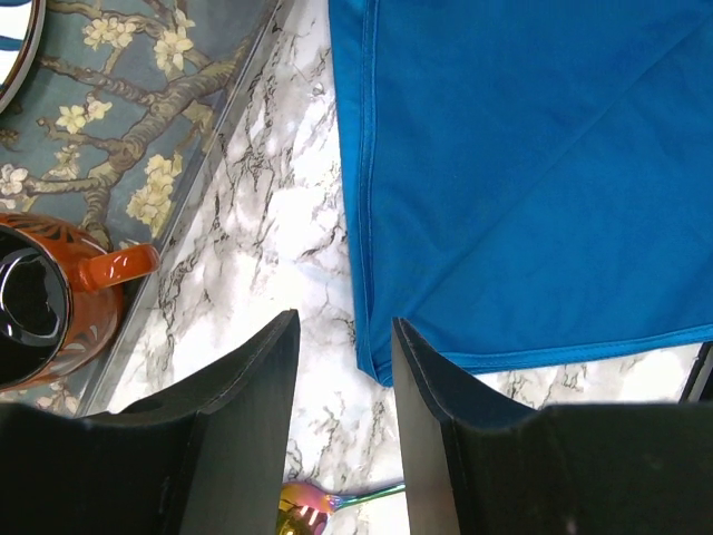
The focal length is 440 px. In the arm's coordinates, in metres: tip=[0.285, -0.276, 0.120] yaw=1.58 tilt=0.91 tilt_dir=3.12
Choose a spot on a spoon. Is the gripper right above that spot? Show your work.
Spoon: at (305, 512)
Spot straight below the gripper: (339, 311)
Gap right in the picture ≈ -0.018 m
Gap up in the picture ≈ -0.107 m
Picture right, in the arm's axes = (cos(yaw), sin(yaw)) = (cos(1.58), sin(1.58)) = (-0.009, 1.000)
Picture up, in the arm's axes = (-sin(yaw), cos(yaw)) = (-1.000, -0.009)
Move = gap right · picture right + gap up · picture up = -0.018 · (-0.009, 1.000) + (-0.107) · (-1.000, -0.009) = (0.107, -0.017) m
Target = tip + move = (0.285, -0.276) + (0.107, -0.017) = (0.392, -0.293) m
Length of the move = √(0.107² + (-0.017)²) = 0.108 m
Lined up (within 0.02 m)? 0.108 ≥ 0.02, so no
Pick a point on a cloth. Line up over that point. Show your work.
Cloth: at (528, 139)
Spot straight below the gripper: (339, 311)
Gap right in the picture ≈ 0.109 m
Gap up in the picture ≈ 0.100 m
Picture right, in the arm's axes = (cos(yaw), sin(yaw)) = (cos(1.58), sin(1.58)) = (-0.009, 1.000)
Picture up, in the arm's axes = (-sin(yaw), cos(yaw)) = (-1.000, -0.009)
Move = gap right · picture right + gap up · picture up = 0.109 · (-0.009, 1.000) + 0.100 · (-1.000, -0.009) = (-0.101, 0.108) m
Target = tip + move = (0.285, -0.276) + (-0.101, 0.108) = (0.184, -0.168) m
Length of the move = √((-0.101)² + 0.108²) = 0.148 m
Already lined up (within 0.02 m)? 0.148 ≥ 0.02, so no
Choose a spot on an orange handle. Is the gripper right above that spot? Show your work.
Orange handle: at (103, 272)
Spot straight below the gripper: (339, 311)
Gap right in the picture ≈ -0.102 m
Gap up in the picture ≈ 0.020 m
Picture right, in the arm's axes = (cos(yaw), sin(yaw)) = (cos(1.58), sin(1.58)) = (-0.009, 1.000)
Picture up, in the arm's axes = (-sin(yaw), cos(yaw)) = (-1.000, -0.009)
Move = gap right · picture right + gap up · picture up = -0.102 · (-0.009, 1.000) + 0.020 · (-1.000, -0.009) = (-0.019, -0.102) m
Target = tip + move = (0.285, -0.276) + (-0.019, -0.102) = (0.266, -0.378) m
Length of the move = √((-0.019)² + (-0.102)²) = 0.104 m
Lined up (within 0.02 m)? 0.104 ≥ 0.02, so no
